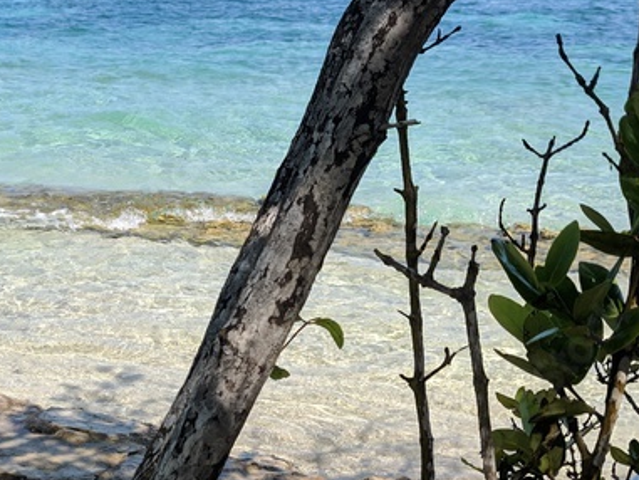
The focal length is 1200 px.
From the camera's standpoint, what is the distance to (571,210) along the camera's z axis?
10.6 m

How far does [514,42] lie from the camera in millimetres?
23647

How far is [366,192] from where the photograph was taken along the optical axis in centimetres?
1101

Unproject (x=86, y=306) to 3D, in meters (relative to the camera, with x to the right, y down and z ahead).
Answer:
(-1.36, 0.39, 6.94)

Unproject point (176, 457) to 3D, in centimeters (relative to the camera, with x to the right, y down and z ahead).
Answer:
(-14, 22, 121)

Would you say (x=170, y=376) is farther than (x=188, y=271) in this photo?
No

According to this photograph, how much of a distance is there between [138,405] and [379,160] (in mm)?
8041

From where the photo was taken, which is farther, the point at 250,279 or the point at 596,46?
the point at 596,46

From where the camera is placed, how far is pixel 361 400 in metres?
5.43

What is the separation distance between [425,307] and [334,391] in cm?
176

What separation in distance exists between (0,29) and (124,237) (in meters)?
19.3

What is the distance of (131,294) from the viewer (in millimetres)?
7243

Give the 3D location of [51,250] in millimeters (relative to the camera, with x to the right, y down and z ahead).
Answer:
(-1920, 74, 8464)

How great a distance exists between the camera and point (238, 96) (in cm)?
1728

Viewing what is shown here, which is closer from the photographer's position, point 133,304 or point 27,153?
point 133,304

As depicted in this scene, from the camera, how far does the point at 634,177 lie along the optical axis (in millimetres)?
1106

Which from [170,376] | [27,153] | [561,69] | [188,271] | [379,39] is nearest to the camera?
[379,39]

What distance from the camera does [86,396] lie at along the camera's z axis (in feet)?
17.0

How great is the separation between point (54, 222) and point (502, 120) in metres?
7.13

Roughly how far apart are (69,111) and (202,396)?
1476cm

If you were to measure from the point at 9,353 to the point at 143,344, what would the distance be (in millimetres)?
698

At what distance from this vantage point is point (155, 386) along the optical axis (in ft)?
17.7

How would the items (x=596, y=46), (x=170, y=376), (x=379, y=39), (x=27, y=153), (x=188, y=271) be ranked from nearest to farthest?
(x=379, y=39)
(x=170, y=376)
(x=188, y=271)
(x=27, y=153)
(x=596, y=46)
